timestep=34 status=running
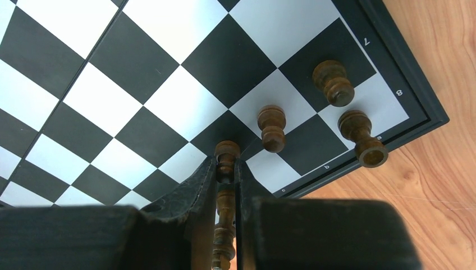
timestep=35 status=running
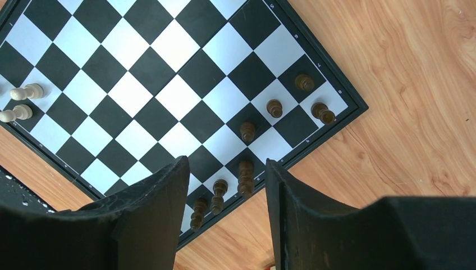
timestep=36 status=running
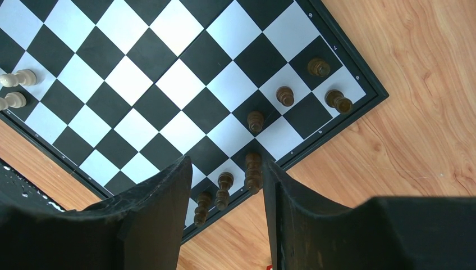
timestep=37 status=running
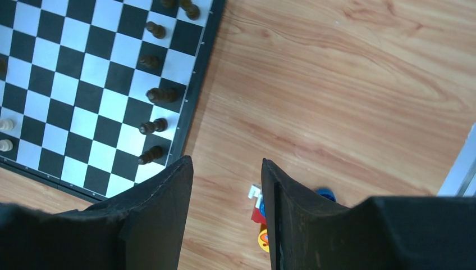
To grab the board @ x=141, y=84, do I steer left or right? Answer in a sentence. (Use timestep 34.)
With respect to the fingers, the board @ x=141, y=84 is located on the left.
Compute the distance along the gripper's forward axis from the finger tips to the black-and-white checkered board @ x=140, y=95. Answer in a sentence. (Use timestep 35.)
The axial distance from the jaws to the black-and-white checkered board @ x=140, y=95 is 11.1 cm.
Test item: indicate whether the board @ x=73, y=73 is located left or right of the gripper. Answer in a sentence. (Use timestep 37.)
Measured against the claw, the board @ x=73, y=73 lies left.
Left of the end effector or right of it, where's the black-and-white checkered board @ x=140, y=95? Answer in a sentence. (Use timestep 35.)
With respect to the fingers, the black-and-white checkered board @ x=140, y=95 is located on the left.
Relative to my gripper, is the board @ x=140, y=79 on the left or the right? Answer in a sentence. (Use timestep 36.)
To reach the board @ x=140, y=79, the hand has to go left.
